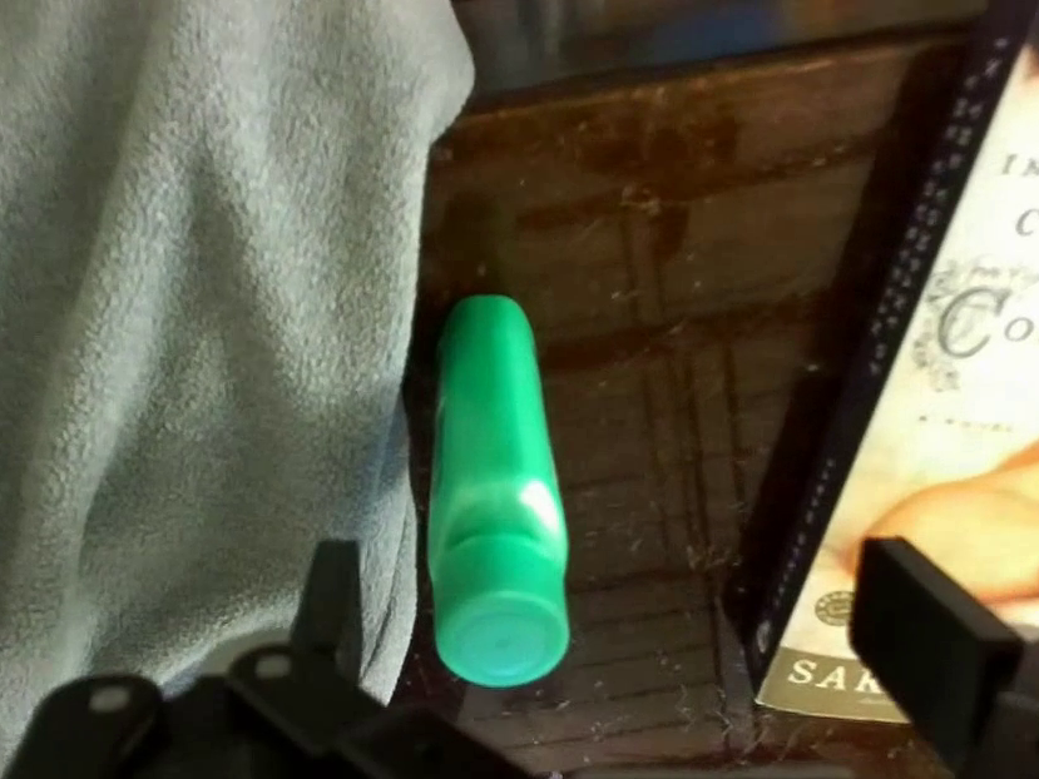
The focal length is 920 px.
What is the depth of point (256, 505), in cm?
20.3
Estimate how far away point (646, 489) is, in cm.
25.3
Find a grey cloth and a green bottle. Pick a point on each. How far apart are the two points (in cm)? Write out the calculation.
Grey cloth: pixel (6, 377), depth ≈ 18.6 cm
Green bottle: pixel (498, 489), depth ≈ 15.9 cm
Difference in the image plane ≈ 10.0 cm
Depth difference = 18.6 − 15.9 = 2.7 cm
Distance = √(difference in the image plane² + depth difference²) = √(10.0² + 2.7²) = 10.4 cm
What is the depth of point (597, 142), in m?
0.20
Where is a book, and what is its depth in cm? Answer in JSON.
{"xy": [1035, 489], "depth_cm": 22.0}
